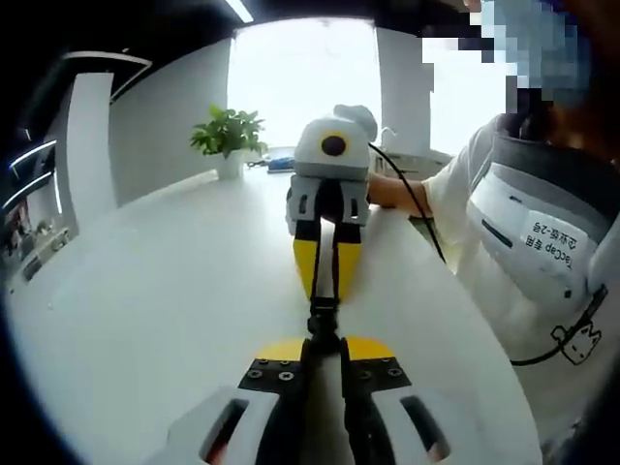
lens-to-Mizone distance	not in view
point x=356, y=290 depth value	18 centimeters
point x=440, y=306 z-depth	15 centimeters
